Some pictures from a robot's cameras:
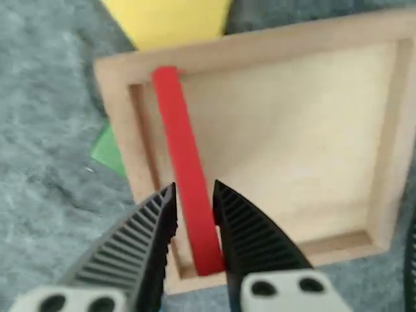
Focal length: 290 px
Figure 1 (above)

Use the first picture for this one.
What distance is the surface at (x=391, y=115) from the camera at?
12.8 cm.
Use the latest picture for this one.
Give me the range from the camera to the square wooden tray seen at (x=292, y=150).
13.4 cm.
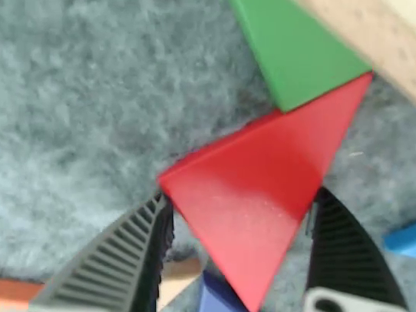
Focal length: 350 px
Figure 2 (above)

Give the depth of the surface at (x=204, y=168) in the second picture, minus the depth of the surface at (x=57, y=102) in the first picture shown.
-2.1 cm.
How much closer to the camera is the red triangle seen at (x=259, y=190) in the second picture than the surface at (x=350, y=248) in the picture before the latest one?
4.8 cm.
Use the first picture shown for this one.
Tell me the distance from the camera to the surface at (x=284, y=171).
13.8 cm.
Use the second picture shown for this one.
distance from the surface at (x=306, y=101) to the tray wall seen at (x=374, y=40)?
2.2 cm.
